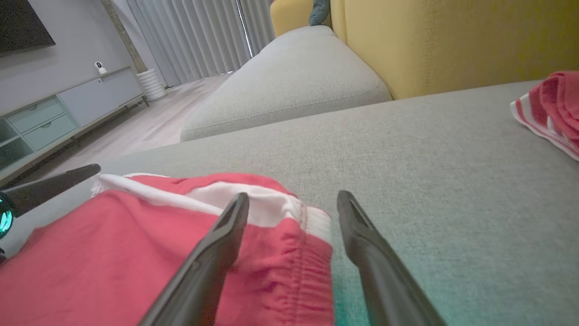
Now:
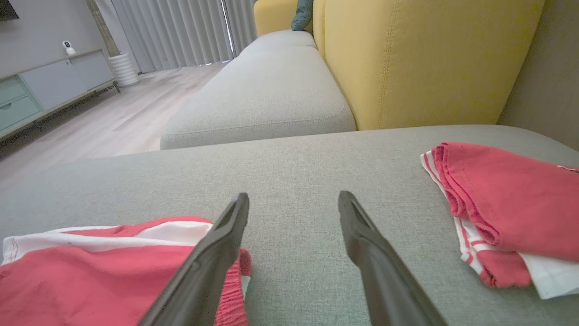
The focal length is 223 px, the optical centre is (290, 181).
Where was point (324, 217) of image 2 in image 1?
[385, 191]
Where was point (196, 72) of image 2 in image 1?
[218, 80]
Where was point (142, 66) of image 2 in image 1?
[168, 80]
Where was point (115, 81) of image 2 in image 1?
[143, 96]
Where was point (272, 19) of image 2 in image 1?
[289, 18]
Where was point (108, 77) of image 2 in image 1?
[137, 92]
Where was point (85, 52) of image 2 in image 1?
[115, 70]
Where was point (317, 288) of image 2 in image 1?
hidden
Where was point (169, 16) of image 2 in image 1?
[190, 29]
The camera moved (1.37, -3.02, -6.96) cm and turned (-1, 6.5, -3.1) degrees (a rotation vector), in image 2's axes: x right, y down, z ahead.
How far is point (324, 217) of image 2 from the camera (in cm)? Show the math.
In image 1: (385, 191)
Lens distortion: small
With the camera's turn undone = (385, 191) rotated by (1, -6.5, 3.1) degrees = (356, 191)
Disparity in x = 356 - 324 = 32 px
Pixels from centre = 356 - 290 = 66 px
Depth = (focal length * move right - pixels from centre * move ahead) / disparity = (223 * 1.37 - 66 * (-6.96)) / 32 = (305.51 - (-459.36)) / 32 = 764.87 / 32 = 23.9 cm
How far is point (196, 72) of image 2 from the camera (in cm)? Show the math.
In image 1: (218, 80)
Lens distortion: small
With the camera's turn undone = (218, 80) rotated by (1, -6.5, 3.1) degrees = (194, 66)
Disparity in y = 66 - 72 = -6 px, too small to triangulate
Depth: about 306.0 cm
